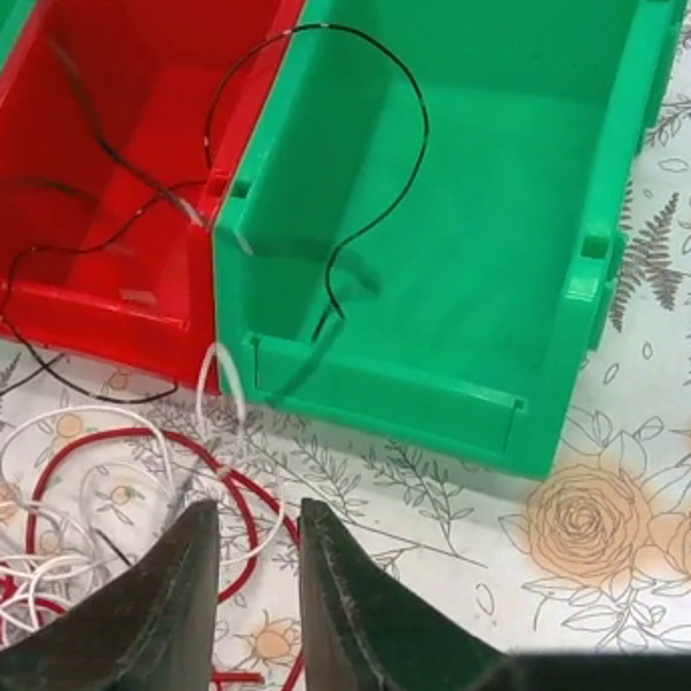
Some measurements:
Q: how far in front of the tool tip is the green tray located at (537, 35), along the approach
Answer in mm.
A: 229
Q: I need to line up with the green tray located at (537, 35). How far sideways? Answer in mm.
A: right 106
